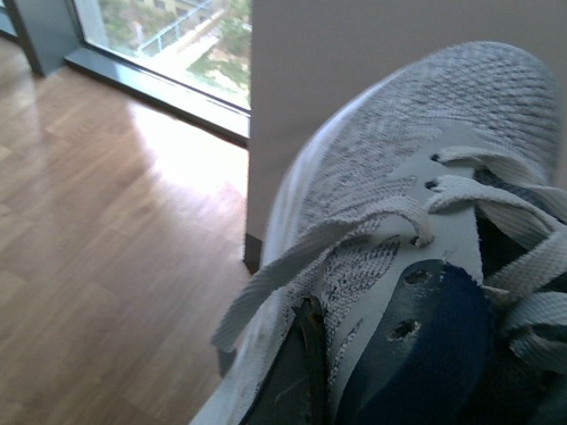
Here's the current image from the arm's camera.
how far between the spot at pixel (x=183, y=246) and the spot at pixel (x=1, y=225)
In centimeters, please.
41.3
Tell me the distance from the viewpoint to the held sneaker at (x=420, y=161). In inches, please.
4.9
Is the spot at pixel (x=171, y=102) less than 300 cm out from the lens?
yes
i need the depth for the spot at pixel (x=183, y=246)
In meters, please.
1.023
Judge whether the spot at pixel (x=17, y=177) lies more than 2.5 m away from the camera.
no
